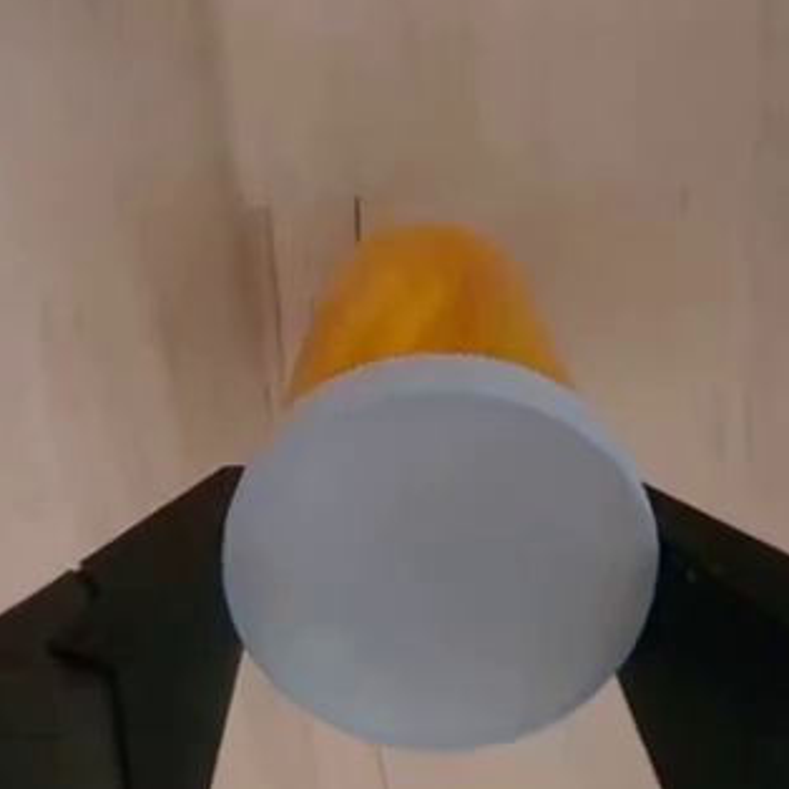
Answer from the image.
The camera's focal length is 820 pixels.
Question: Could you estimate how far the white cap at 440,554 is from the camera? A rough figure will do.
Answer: 8 cm

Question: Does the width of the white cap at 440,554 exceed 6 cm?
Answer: no

